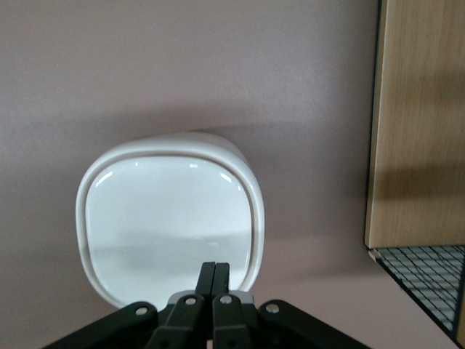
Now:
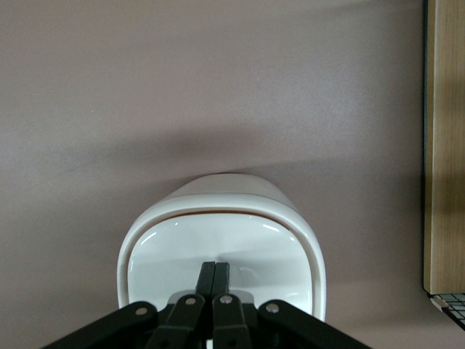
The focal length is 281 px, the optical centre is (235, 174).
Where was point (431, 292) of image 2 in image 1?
[370, 246]
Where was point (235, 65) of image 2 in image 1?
[200, 27]
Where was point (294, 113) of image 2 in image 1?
[256, 77]
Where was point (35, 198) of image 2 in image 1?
[0, 150]
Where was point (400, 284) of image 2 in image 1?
[345, 240]
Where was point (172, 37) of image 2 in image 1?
out of view
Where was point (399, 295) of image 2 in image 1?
[343, 249]
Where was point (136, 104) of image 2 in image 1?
[103, 60]
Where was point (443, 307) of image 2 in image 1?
[377, 258]
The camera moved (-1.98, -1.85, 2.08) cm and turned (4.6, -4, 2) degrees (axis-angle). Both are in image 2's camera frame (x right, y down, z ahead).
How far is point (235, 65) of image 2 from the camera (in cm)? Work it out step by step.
In image 1: (200, 27)
Lens distortion: small
Corrected for the turn = (200, 27) rotated by (-4.6, 4, -2) degrees = (216, 56)
Shift in x = 216 - 235 = -19 px
Pixels from centre = 216 - 235 = -19 px
Depth = (focal length * move right - pixels from centre * move ahead) / shift = (281 * (-1.98) - (-19) * 2.08) / (-19) = (-556.38 - (-39.52)) / (-19) = -516.86 / (-19) = 27.2 cm
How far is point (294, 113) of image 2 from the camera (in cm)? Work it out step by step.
In image 1: (256, 77)
Lens distortion: small
Corrected for the turn = (256, 77) rotated by (-4.6, 4, -2) degrees = (272, 100)
Shift in x = 272 - 294 = -22 px
Pixels from centre = 272 - 235 = 37 px
Depth = (focal length * move right - pixels from centre * move ahead) / shift = (281 * (-1.98) - 37 * 2.08) / (-22) = (-556.38 - 76.96) / (-22) = -633.34 / (-22) = 28.8 cm
